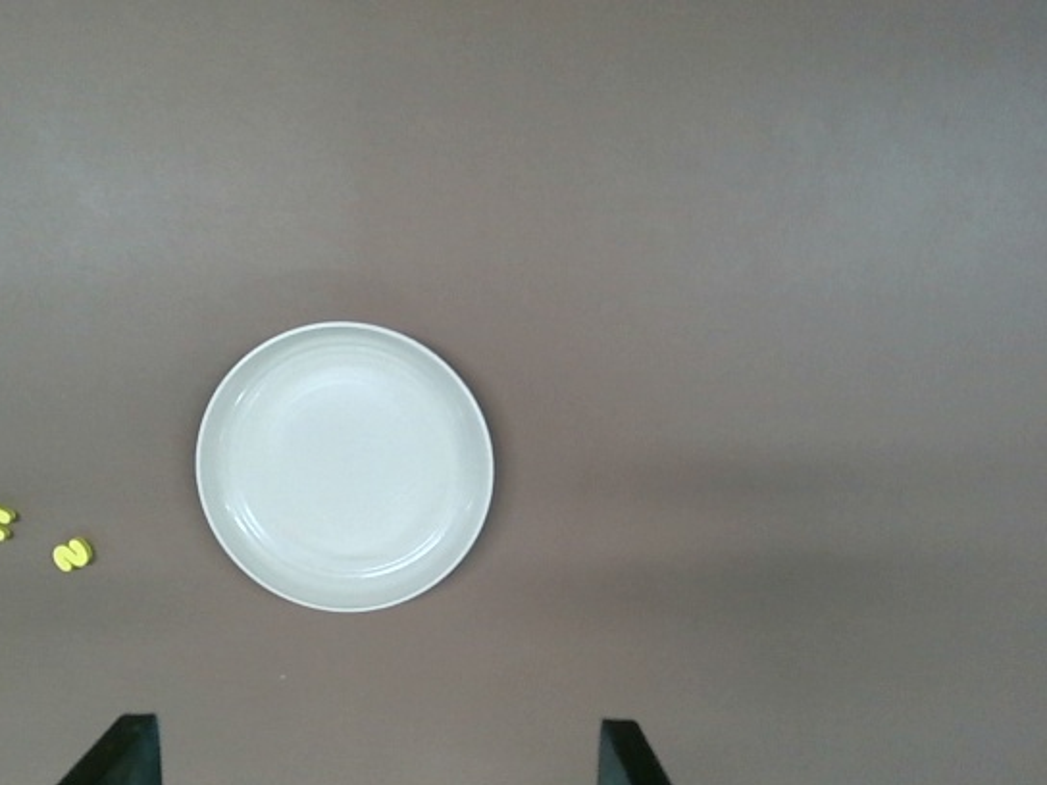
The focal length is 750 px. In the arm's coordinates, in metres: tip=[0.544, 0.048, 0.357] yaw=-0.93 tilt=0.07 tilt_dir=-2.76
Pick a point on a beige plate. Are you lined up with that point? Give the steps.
Beige plate: at (347, 466)
Going straight down, the gripper lands at: (424, 456)
Offset right in the image ~ -0.054 m
Offset up in the image ~ -0.007 m
Image right, in the arm's axes = (cos(yaw), sin(yaw)) = (cos(-0.93), sin(-0.93)) = (0.598, -0.802)
Image up, in the arm's axes = (-sin(yaw), cos(yaw)) = (0.802, 0.598)
Move = offset right * image right + offset up * image up = -0.054 * (0.598, -0.802) + (-0.007) * (0.802, 0.598) = (-0.038, 0.039) m
New position = tip + move = (0.544, 0.048) + (-0.038, 0.039) = (0.506, 0.087) m
Distance to move = sqrt((-0.038)**2 + 0.039**2) = 0.054 m
Lined up (within 0.02 m)? 0.054 >= 0.02, so no
